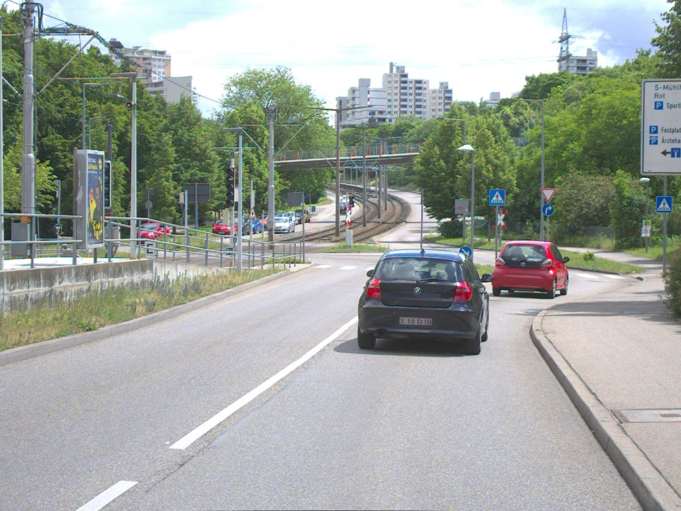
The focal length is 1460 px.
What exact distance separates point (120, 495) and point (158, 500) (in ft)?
0.96

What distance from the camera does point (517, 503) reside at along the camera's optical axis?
351 inches

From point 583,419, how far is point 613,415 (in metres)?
0.52

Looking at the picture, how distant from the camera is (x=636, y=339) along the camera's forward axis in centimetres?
2159

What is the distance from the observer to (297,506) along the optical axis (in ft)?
28.0

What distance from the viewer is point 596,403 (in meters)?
13.6

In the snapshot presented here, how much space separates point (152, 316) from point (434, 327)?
6.85 metres

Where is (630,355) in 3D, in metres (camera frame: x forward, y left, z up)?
(18.94, -3.76, -1.28)

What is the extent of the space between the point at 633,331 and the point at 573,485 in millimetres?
14453

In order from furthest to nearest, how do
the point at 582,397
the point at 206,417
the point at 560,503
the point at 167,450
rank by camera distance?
1. the point at 582,397
2. the point at 206,417
3. the point at 167,450
4. the point at 560,503

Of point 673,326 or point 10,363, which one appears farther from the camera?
point 673,326

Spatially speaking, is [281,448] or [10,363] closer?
[281,448]

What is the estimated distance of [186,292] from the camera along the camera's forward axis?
2779 centimetres

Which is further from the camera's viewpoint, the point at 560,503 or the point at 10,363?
the point at 10,363

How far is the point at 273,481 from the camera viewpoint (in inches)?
370

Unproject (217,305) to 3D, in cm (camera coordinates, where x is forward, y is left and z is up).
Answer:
(2936, 248, -100)

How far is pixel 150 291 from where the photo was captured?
96.1 feet

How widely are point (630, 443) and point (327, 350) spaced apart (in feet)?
31.1

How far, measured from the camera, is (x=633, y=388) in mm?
14777

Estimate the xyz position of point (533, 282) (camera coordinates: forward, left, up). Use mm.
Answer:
(36737, -4841, -691)

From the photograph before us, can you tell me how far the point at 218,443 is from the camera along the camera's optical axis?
10.9 meters

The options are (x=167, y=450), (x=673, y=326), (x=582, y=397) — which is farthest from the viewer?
(x=673, y=326)

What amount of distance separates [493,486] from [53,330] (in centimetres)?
1104
